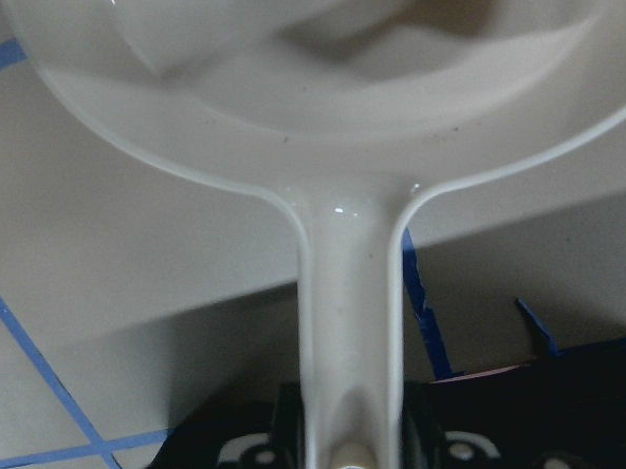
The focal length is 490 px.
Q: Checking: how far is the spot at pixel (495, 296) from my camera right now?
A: 25.0 centimeters
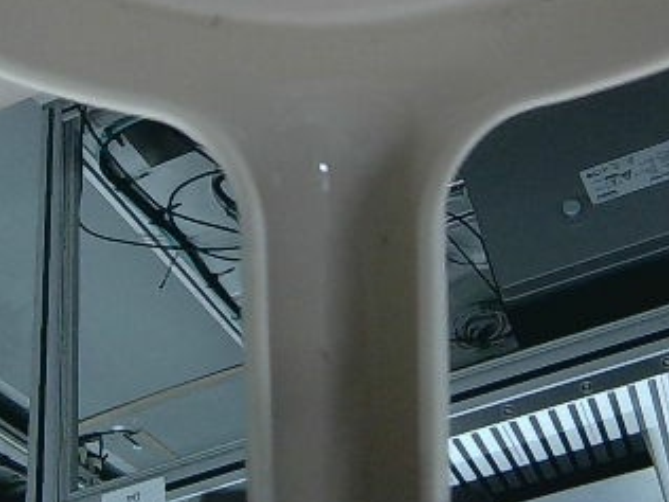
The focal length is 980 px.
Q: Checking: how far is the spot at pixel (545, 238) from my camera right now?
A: 136.2 centimeters
